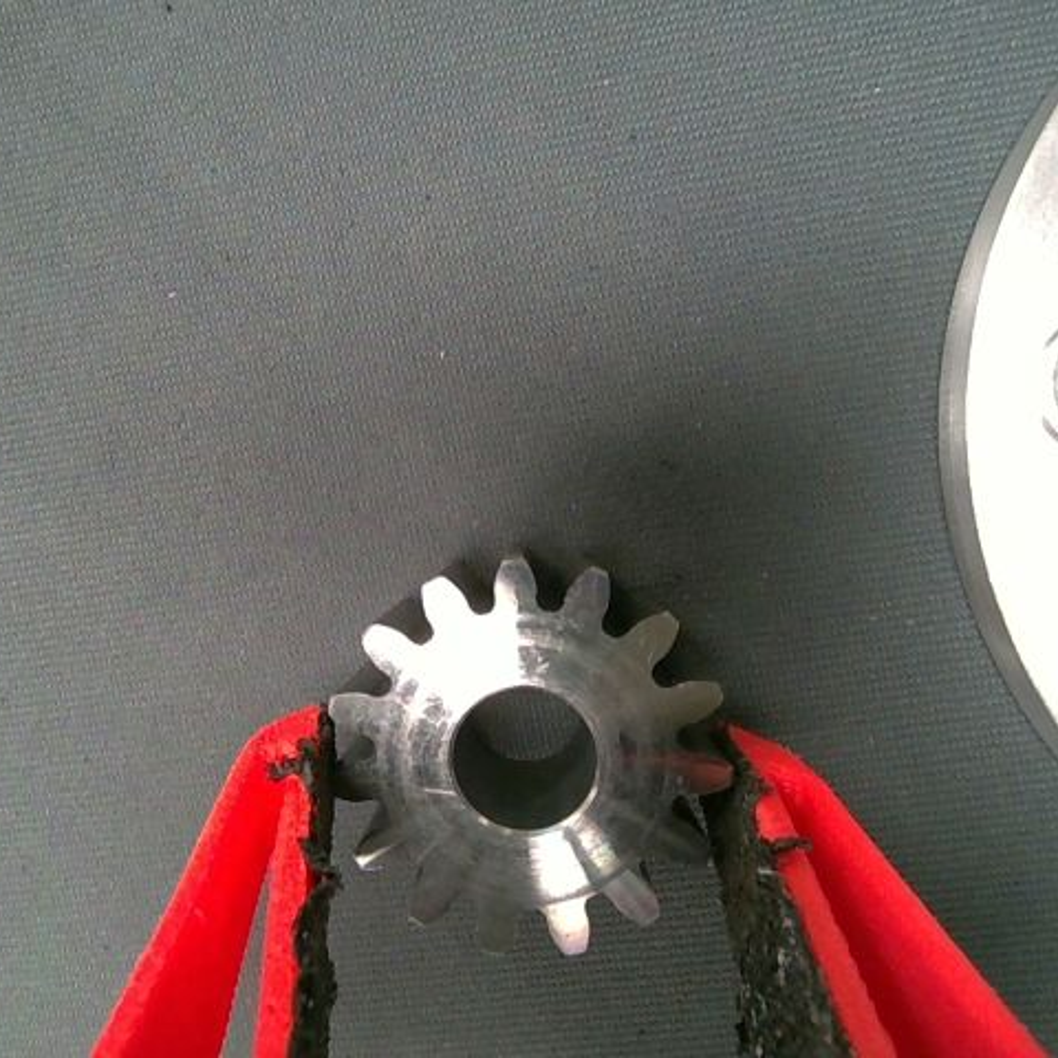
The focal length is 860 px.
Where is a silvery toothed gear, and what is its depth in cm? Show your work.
Position in the image: (525, 836)
Edge pixels: (502, 564), (568, 953)
Size in pixels = √((568 - 502)² + (953 - 564)²) = 395 px
Physical size ≈ 4.2 cm
Distance from the camera = focal length × physical size / size in pixels = 860 × 4.2 / 395 = 9.1 cm
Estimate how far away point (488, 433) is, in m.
0.111
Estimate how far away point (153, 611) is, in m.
0.116
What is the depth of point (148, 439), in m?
0.115
